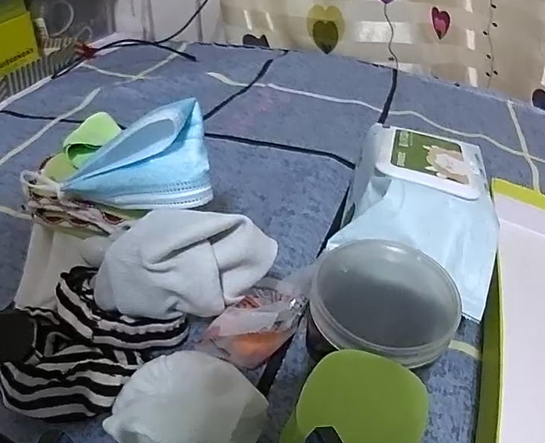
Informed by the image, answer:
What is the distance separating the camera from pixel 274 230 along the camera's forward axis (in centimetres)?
32.7

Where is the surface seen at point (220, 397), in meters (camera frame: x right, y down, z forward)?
(-0.019, 0.068, 0.174)

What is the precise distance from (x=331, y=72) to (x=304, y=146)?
22.5 centimetres

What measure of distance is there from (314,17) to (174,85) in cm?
26.3

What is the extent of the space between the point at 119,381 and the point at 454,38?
69.0 cm

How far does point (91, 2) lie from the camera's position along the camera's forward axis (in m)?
0.78

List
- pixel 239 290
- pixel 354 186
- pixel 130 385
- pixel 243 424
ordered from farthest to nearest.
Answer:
1. pixel 354 186
2. pixel 239 290
3. pixel 130 385
4. pixel 243 424

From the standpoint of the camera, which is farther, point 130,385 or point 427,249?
point 427,249

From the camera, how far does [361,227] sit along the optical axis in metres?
0.26

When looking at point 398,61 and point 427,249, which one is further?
point 398,61

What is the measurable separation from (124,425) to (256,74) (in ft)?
1.65

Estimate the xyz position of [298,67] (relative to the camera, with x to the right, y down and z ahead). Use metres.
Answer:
(0.040, -0.207, 0.612)

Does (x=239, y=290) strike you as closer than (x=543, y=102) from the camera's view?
Yes

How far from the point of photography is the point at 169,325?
0.744 ft

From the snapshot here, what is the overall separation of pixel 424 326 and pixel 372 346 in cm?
2.8

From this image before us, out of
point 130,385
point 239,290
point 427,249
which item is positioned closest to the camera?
point 130,385

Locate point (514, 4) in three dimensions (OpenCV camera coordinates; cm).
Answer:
(37.1, -33.8, 59.0)

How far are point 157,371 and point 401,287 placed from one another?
0.12 metres

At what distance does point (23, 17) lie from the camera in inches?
25.49

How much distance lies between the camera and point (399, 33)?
0.64 meters

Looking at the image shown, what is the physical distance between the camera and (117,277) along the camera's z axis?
209 mm

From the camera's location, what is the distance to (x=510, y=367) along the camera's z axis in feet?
0.79

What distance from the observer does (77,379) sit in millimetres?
195
